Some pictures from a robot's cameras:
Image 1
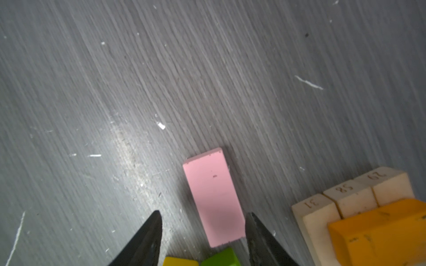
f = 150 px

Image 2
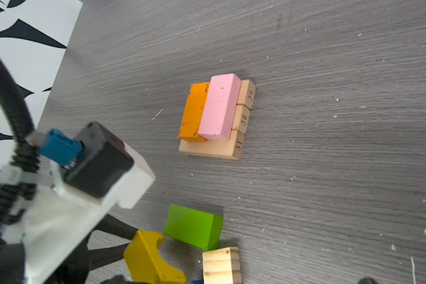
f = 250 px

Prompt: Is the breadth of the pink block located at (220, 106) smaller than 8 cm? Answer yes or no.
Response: Yes

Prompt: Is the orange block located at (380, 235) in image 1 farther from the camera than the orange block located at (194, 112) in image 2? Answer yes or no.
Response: No

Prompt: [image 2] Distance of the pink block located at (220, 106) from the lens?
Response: 25 cm

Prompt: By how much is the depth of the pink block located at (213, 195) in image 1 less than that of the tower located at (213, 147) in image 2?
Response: 15 cm

